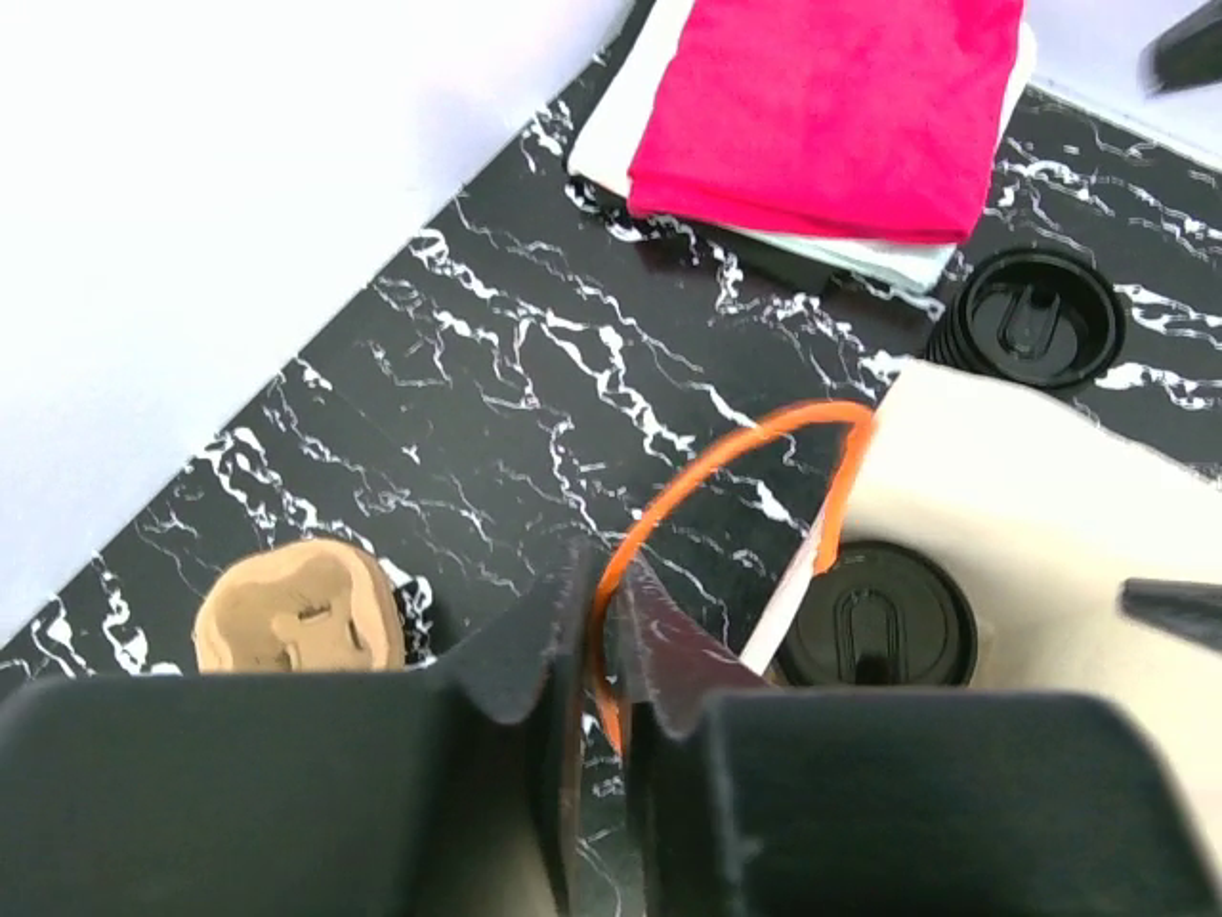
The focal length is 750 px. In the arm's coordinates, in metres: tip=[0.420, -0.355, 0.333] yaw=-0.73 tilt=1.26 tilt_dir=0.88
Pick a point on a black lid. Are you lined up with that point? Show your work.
Black lid: pixel (1037, 316)
Where the gripper would land if lowered vertically: (673, 700)
Offset right in the picture ≈ 0.218 m
Offset up in the picture ≈ 0.206 m
Picture right, in the arm's axes = (cos(yaw), sin(yaw)) = (cos(-0.73), sin(-0.73)) = (0.745, -0.667)
Picture up, in the arm's axes = (-sin(yaw), cos(yaw)) = (0.667, 0.745)
Move = offset right · picture right + offset up · picture up = 0.218 · (0.745, -0.667) + 0.206 · (0.667, 0.745) = (0.300, 0.008) m
New position = tip + move = (0.420, -0.355) + (0.300, 0.008) = (0.720, -0.347) m
Distance to move = √(0.300² + 0.008²) = 0.300 m
Lined up (within 0.02 m)? 0.300 ≥ 0.02, so no
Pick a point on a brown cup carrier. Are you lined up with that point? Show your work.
Brown cup carrier: pixel (302, 606)
Where the gripper would land if lowered vertically: (673, 700)
Offset right in the picture ≈ -0.222 m
Offset up in the picture ≈ 0.051 m
Picture right, in the arm's axes = (cos(yaw), sin(yaw)) = (cos(-0.73), sin(-0.73)) = (0.745, -0.667)
Picture up, in the arm's axes = (-sin(yaw), cos(yaw)) = (0.667, 0.745)
Move = offset right · picture right + offset up · picture up = -0.222 · (0.745, -0.667) + 0.051 · (0.667, 0.745) = (-0.131, 0.186) m
New position = tip + move = (0.420, -0.355) + (-0.131, 0.186) = (0.289, -0.169) m
Distance to move = √((-0.131)² + 0.186²) = 0.228 m
Lined up (within 0.02 m)? 0.228 ≥ 0.02, so no
